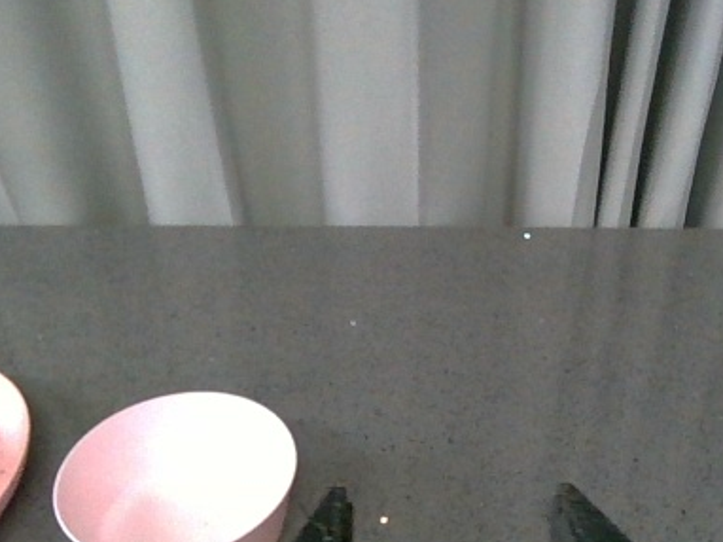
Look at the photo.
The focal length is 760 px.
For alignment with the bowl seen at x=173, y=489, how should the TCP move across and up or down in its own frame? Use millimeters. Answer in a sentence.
Go 130 mm left and 215 mm down.
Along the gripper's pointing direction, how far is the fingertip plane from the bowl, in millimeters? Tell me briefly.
Close to 245 mm.
